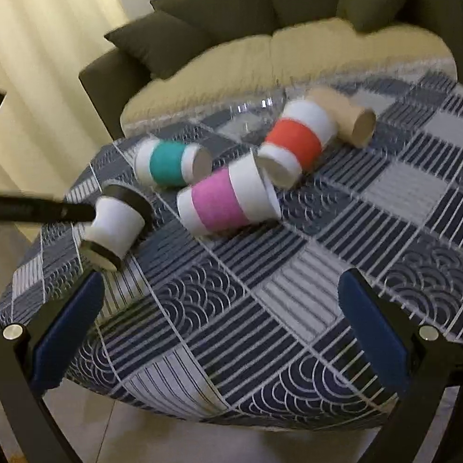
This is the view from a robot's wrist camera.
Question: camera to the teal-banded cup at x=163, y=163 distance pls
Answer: Roughly 37.9 centimeters from the viewpoint.

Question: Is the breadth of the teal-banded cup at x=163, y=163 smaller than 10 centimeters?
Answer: yes

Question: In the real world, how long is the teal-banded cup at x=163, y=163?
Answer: Best guess, 11.0 centimeters.

